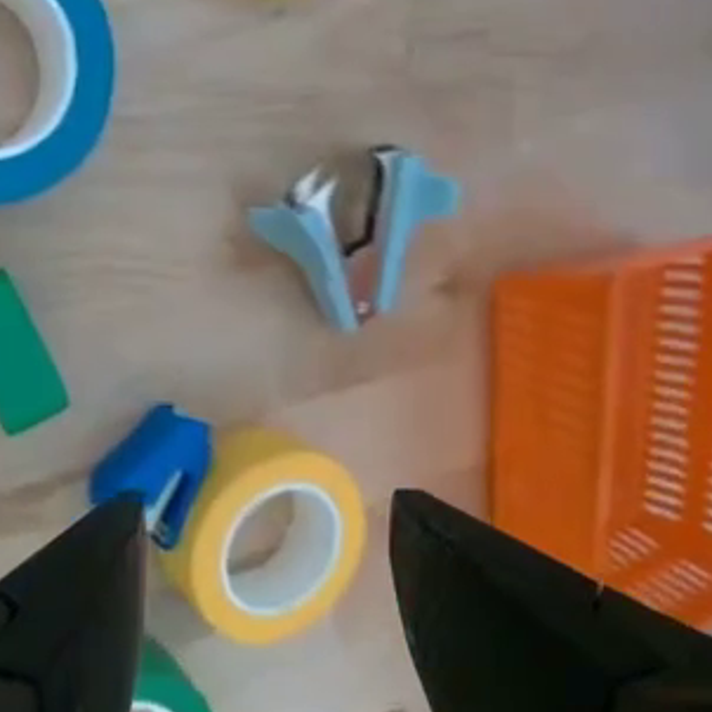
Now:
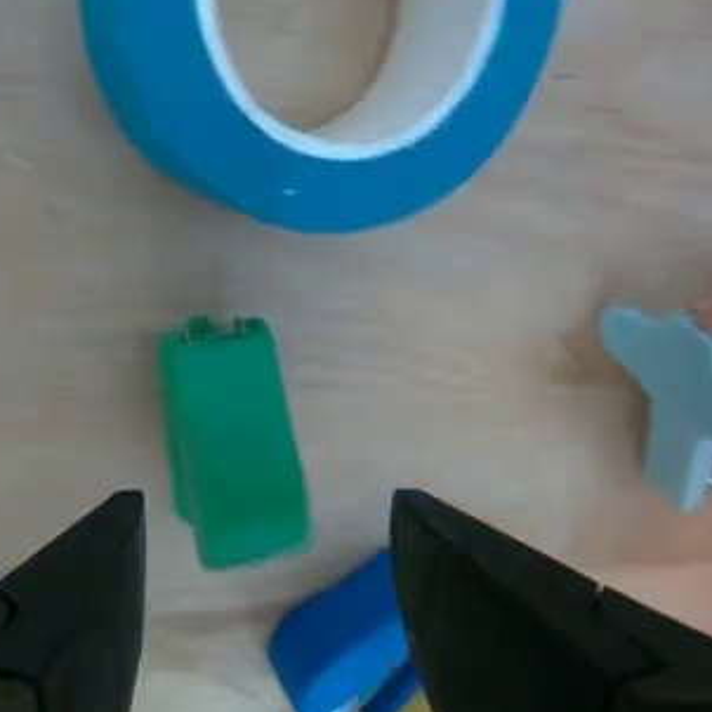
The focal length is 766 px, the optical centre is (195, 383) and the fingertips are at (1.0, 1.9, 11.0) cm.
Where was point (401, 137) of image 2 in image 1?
[40, 135]
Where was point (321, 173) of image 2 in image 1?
out of view
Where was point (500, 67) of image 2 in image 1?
[85, 81]
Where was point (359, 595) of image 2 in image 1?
[143, 443]
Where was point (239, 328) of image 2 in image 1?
out of view
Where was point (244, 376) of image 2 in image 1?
[0, 313]
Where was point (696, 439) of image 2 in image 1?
[327, 283]
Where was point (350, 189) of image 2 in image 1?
[17, 173]
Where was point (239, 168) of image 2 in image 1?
out of view
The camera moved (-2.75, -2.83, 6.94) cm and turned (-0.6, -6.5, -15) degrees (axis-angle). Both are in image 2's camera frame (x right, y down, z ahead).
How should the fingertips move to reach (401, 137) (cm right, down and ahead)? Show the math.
In image 1: (40, 135)
Lens distortion: small
With the camera's turn undone = (40, 135) rotated by (0.6, 6.5, 15) degrees = (197, 109)
Disparity in x = 197 - 401 = -204 px
Pixels from centre = 197 - 195 = 2 px
Depth = (focal length · move right - pixels from centre · move ahead) / disparity = (766 · (-2.75) - 2 · 6.94) / (-204) = (-2106.5 - 13.88) / (-204) = -2120.38 / (-204) = 10.4 cm
Right of the camera = (x - centre x) · depth / focal length = (401 - 195) · 10.4 / 766 = 2.8 cm
Down from the camera = (y - centre y) · depth / focal length = (137 - 383) · 10.4 / 766 = -3.3 cm
Offset = (right, down, depth) - fingertips = (2.8, -3.3, 10.4) - (1.0, 1.9, 11.0) = (1.8, -5.2, -0.6) cm
Would closing now pinch that exact spot? no
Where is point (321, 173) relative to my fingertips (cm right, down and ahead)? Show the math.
In image 1: out of view, so can't triangulate
Depth ≈ 10.0 cm
Right of the camera = (x - centre x) · depth / focal length = (321 - 195) · 10.0 / 766 = 1.6 cm
Down from the camera = (y - centre y) · depth / focal length = (173 - 383) · 10.0 / 766 = -2.7 cm
Offset = (right, down, depth) - fingertips = (1.6, -2.7, 10.0) - (1.0, 1.9, 11.0) = (0.6, -4.6, -1.0) cm
Would closing now pinch that exact spot? no
